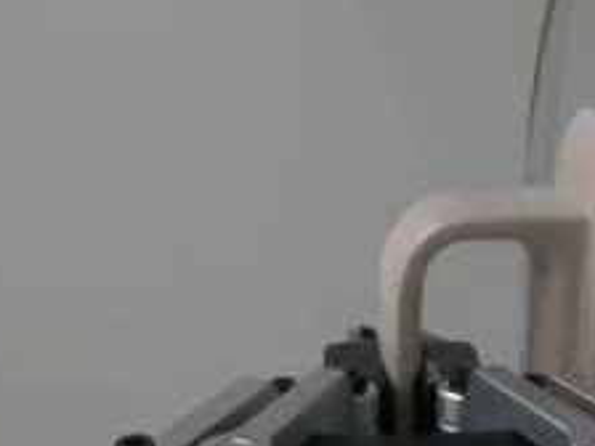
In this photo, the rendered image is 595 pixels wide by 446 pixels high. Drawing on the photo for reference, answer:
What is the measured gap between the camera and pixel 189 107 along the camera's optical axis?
1.886 ft

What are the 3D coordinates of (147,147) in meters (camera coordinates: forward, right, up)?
(0.589, -0.099, 0.052)

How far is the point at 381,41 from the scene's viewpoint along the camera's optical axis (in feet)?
1.772

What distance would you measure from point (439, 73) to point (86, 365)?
328 mm

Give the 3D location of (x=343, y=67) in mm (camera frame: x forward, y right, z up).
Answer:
(549, 30, 99)

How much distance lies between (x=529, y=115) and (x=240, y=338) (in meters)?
0.253

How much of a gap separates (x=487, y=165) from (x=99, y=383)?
32.0cm

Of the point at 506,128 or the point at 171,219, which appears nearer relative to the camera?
the point at 506,128

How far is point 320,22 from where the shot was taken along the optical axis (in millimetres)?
543

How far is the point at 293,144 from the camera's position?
571mm

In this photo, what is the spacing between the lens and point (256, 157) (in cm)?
57.8

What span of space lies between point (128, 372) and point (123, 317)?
0.043 metres

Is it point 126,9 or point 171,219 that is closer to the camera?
point 126,9

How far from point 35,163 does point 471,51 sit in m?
0.304

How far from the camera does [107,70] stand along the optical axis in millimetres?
577

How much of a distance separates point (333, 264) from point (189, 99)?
145mm

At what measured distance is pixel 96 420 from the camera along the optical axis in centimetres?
66.3

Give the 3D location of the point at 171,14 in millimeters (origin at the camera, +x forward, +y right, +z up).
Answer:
(557, -81, 134)

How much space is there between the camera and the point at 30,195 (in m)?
0.615

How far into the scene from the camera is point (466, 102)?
1.783 ft
